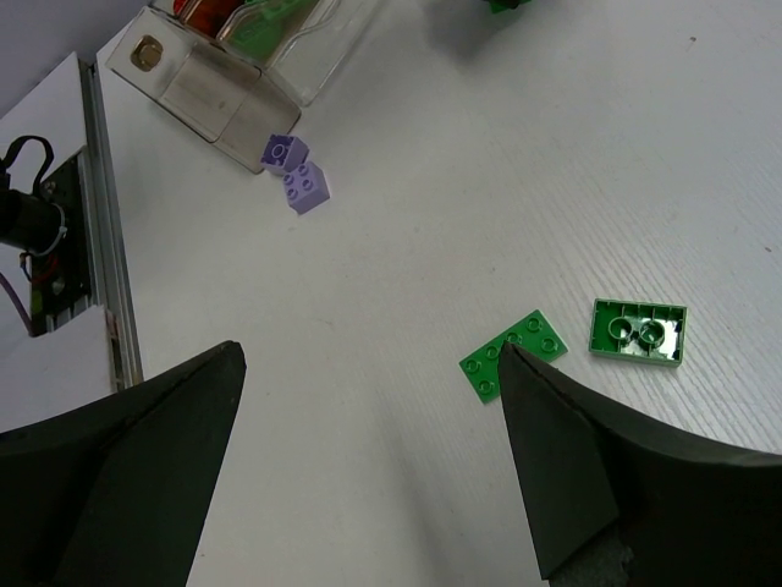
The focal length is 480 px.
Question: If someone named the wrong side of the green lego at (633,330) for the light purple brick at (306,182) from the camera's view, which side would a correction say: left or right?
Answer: left

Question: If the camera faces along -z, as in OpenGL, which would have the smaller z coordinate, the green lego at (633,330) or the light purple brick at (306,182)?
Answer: the light purple brick

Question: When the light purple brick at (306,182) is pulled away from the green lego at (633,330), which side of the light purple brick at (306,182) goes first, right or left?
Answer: left

